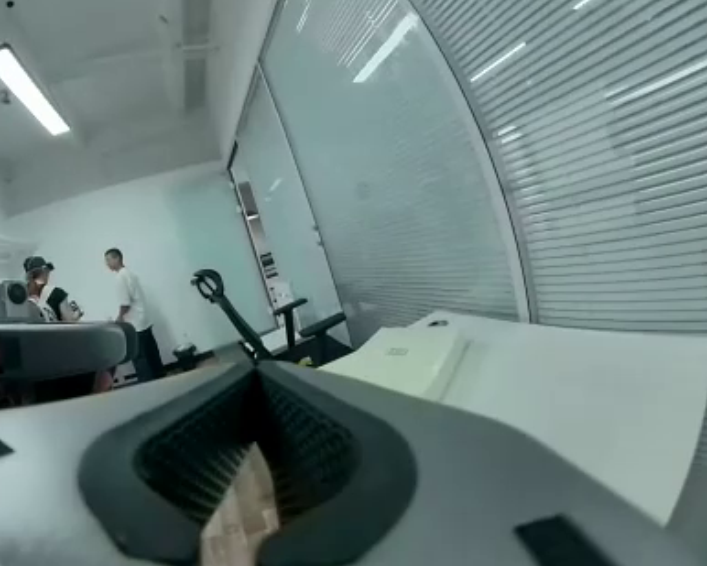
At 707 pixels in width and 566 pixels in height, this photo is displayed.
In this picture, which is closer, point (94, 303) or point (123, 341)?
point (123, 341)

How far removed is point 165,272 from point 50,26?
278.3cm

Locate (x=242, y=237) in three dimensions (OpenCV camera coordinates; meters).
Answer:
(-1.344, -0.538, 3.177)

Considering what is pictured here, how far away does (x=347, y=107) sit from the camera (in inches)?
37.82

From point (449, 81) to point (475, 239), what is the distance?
1.409 feet

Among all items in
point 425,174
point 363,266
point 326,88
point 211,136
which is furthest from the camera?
point 211,136

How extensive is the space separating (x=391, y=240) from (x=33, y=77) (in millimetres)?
2531

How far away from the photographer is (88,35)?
97.8cm

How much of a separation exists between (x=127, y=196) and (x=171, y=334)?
1.776 meters

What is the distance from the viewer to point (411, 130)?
31.54 inches

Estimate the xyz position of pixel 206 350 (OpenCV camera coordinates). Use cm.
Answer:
(-167.2, 87.3, 298.4)

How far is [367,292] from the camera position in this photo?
1.388 meters

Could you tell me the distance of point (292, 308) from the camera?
1.804m

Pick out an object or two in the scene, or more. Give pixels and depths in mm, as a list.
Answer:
- strip light (22, 88): 668 mm

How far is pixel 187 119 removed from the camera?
2757 millimetres

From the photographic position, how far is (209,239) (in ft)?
9.753

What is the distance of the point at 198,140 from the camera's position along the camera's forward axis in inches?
112.17

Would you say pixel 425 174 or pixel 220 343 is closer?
pixel 425 174
